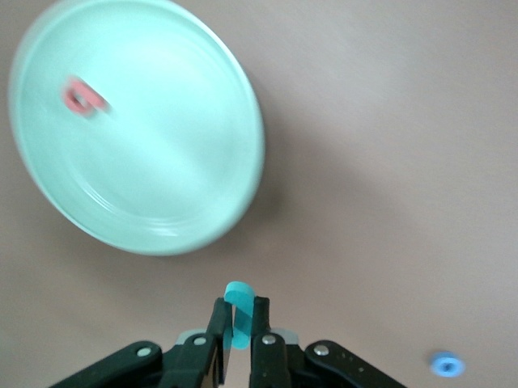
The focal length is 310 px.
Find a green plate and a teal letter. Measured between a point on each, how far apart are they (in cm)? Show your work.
Green plate: at (162, 162), depth ≈ 26.8 cm
Teal letter: at (239, 331), depth ≈ 15.5 cm
Difference in the image plane ≈ 12.2 cm
Depth difference = 26.8 - 15.5 = 11.3 cm
Distance = √(difference in the image plane² + depth difference²) = √(12.2² + 11.3²) = 16.6 cm
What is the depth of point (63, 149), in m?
0.267
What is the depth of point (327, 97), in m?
0.242
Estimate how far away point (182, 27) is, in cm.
22.2
